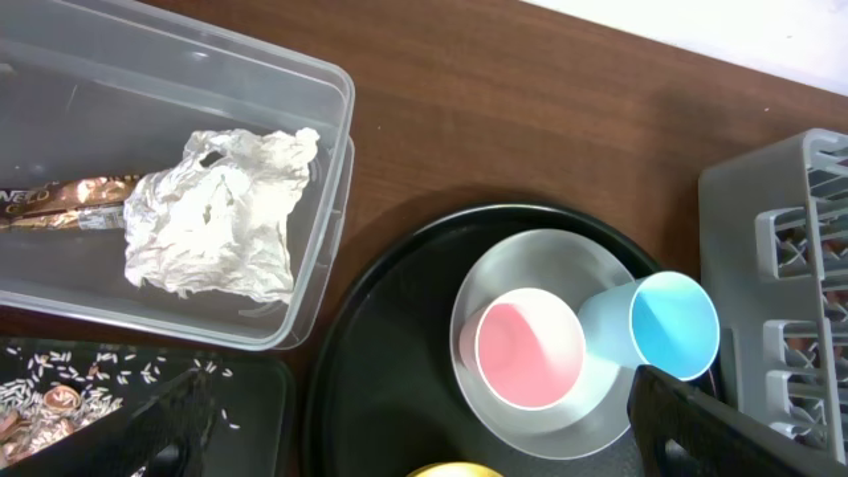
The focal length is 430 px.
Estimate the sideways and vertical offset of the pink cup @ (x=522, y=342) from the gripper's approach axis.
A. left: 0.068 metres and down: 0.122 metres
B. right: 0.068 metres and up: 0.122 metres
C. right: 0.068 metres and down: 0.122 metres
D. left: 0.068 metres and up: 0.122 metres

C. right: 0.068 metres and down: 0.122 metres

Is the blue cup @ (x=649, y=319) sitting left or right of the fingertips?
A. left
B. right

B. right

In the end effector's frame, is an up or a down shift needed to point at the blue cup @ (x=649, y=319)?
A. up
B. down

B. down

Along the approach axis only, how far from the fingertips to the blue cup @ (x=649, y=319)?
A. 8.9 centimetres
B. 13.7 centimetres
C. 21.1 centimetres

C. 21.1 centimetres

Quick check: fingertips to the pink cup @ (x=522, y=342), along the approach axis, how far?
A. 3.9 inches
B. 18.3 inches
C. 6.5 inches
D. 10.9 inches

C. 6.5 inches

